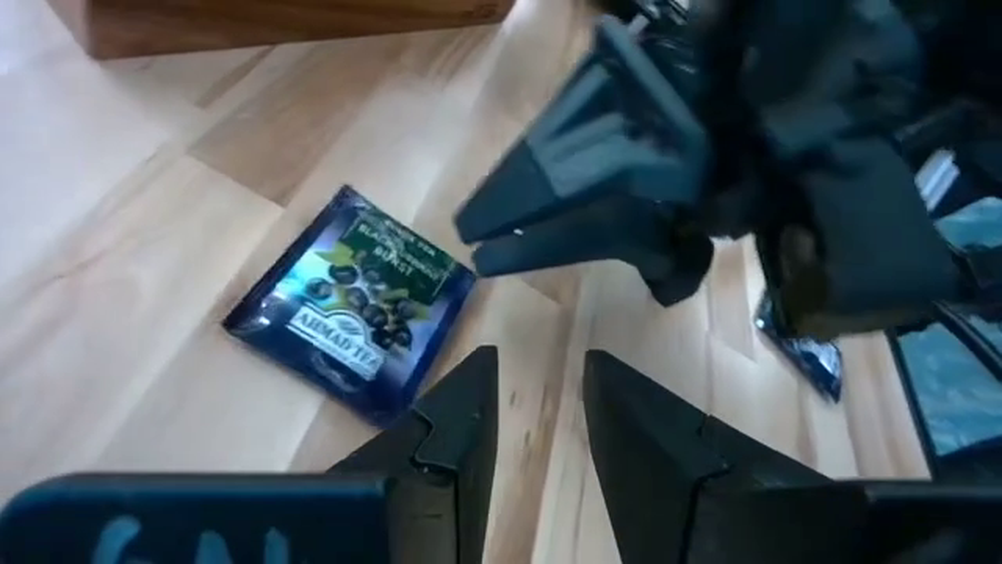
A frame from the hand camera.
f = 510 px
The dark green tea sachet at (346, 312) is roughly 6.4 cm across.
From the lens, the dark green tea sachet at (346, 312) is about 17.7 cm away.
